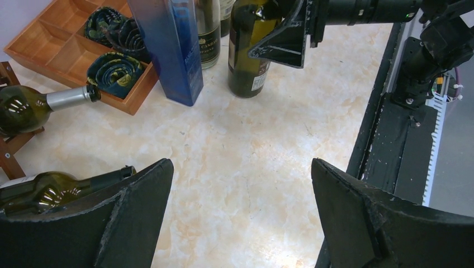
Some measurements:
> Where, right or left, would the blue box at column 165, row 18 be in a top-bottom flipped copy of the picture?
Left
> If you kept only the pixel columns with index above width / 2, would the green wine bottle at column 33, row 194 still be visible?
No
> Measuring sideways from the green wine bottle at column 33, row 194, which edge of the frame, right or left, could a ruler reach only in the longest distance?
Right
